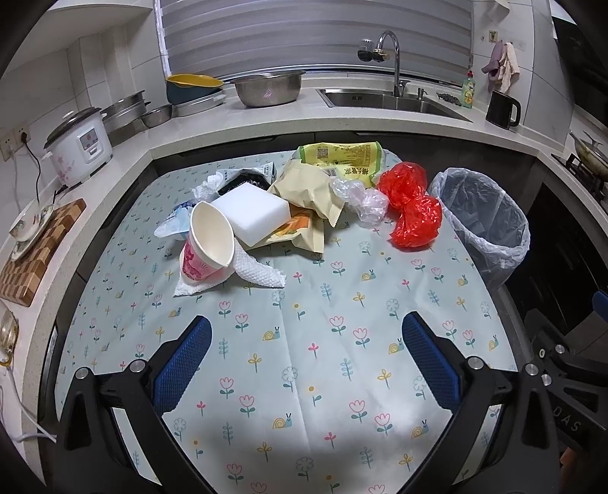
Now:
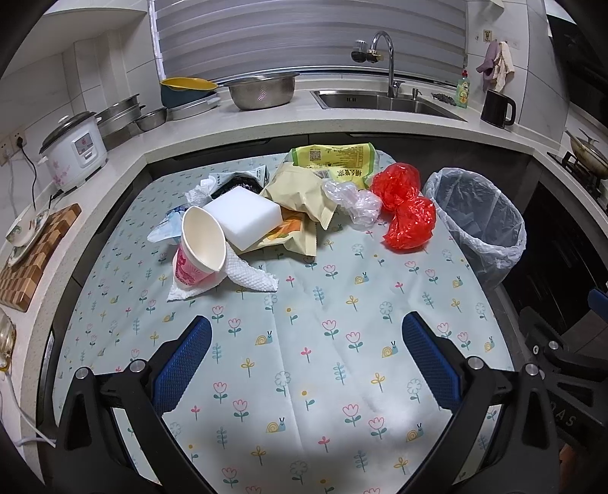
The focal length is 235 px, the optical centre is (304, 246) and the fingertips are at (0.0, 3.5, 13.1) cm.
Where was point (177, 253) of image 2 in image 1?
[185, 248]
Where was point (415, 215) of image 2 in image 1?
[421, 213]
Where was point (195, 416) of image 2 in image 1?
[201, 411]
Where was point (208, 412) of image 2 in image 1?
[213, 408]
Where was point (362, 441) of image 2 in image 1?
[368, 437]
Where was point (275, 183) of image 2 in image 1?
[283, 180]
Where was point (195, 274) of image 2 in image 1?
[203, 270]
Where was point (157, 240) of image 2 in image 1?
[164, 236]
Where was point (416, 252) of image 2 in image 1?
[422, 250]
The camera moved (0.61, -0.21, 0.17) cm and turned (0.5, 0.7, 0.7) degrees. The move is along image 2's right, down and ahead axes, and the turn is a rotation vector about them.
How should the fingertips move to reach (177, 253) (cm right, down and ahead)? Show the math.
Same point in image 1: (185, 248)
Lens distortion: too large to triangulate
Estimated depth ~ 25.7 cm
Right of the camera ~ -15.5 cm
Down from the camera ~ 0.8 cm
From the fingertips = (right, down, depth) - fingertips = (-15.5, 0.8, 25.7) - (0.0, 3.5, 13.1) = (-15.5, -2.7, 12.6) cm
Between the fingers? no
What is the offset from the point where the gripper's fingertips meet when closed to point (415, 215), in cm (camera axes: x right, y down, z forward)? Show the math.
Same point in image 1: (421, 213)
Lens distortion: small
With the camera's turn undone = (421, 213) rotated by (-0.5, -0.7, -0.7) degrees = (417, 214)
Parallax in x = 417 - 415 = 2 px, too small to triangulate
Estimated depth ~ 29.3 cm
Right of the camera ~ 15.1 cm
Down from the camera ~ -4.3 cm
From the fingertips = (right, down, depth) - fingertips = (15.1, -4.3, 29.3) - (0.0, 3.5, 13.1) = (15.1, -7.8, 16.2) cm
Between the fingers? no
